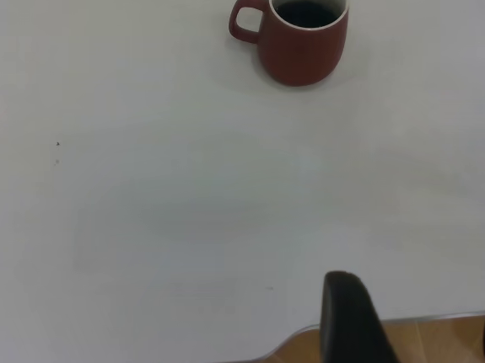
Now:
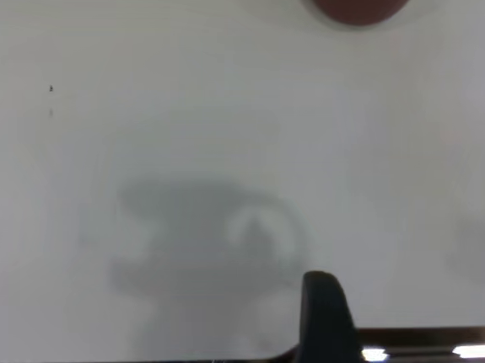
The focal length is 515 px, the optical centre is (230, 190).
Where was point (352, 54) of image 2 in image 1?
[300, 107]
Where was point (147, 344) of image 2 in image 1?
[135, 355]
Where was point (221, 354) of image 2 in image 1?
[208, 360]
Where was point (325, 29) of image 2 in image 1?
[276, 92]
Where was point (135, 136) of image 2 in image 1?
[125, 176]
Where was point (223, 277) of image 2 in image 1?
[207, 286]
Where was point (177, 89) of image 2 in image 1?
[160, 139]
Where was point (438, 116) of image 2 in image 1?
[376, 145]
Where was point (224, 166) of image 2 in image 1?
[203, 193]
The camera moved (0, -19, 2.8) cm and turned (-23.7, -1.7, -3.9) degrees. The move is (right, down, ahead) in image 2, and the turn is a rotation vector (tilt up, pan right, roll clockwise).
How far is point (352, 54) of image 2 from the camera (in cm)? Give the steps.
In image 1: (300, 107)
Lens distortion: small
With the camera's turn undone = (300, 107) rotated by (23.7, 1.7, 3.9) degrees = (344, -137)
Disparity in y = -137 - 54 = -191 px
Pixels from centre = -137 - 190 = -327 px
Depth = (focal length * move down - pixels from centre * move ahead) / disparity = (515 * (-19) - (-327) * 2.8) / (-191) = (-9785 - (-915.6)) / (-191) = -8869.4 / (-191) = 46.4 cm
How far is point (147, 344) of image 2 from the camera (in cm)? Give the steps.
In image 1: (135, 355)
Lens distortion: small
With the camera's turn undone = (135, 355) rotated by (23.7, 1.7, 3.9) degrees = (151, 130)
Disparity in y = 130 - 344 = -214 px
Pixels from centre = 130 - 190 = -60 px
Depth = (focal length * move down - pixels from centre * move ahead) / disparity = (515 * (-19) - (-60) * 2.8) / (-214) = (-9785 - (-168)) / (-214) = -9617 / (-214) = 44.9 cm
